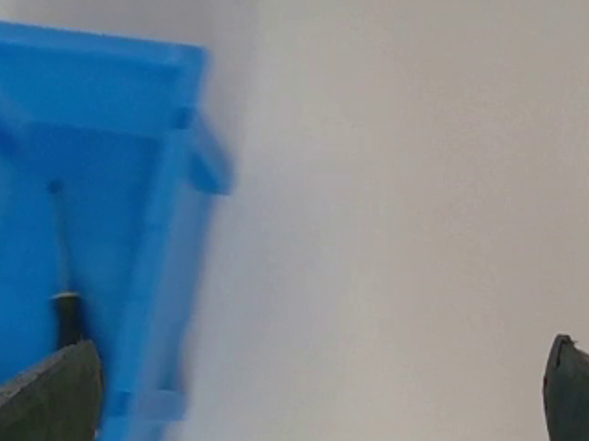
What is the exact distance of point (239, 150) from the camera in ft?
1.605

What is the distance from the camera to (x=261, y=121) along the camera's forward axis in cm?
49.2

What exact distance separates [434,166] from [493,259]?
6.6 cm

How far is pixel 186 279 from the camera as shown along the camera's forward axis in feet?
1.476

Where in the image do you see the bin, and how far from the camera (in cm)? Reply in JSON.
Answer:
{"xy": [59, 41], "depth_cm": 39.2}

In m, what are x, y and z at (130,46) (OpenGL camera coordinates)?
(-0.078, 0.083, -0.387)

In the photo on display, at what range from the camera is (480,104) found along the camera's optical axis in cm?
47.9

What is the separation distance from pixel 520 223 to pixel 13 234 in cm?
30.7

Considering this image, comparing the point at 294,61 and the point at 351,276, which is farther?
the point at 294,61

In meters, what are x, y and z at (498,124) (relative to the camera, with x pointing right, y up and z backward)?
(0.124, 0.057, -0.475)

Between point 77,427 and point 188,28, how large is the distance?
0.412 m

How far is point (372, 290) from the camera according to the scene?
18.04 inches

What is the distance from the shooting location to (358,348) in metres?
0.451

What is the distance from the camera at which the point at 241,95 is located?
1.634ft

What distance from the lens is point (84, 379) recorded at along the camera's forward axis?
13.9 centimetres

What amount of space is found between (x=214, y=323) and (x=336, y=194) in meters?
0.106

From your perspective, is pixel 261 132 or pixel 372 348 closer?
pixel 372 348

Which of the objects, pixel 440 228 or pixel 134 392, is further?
pixel 440 228

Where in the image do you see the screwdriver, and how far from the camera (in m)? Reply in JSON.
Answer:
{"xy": [66, 265], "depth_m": 0.481}
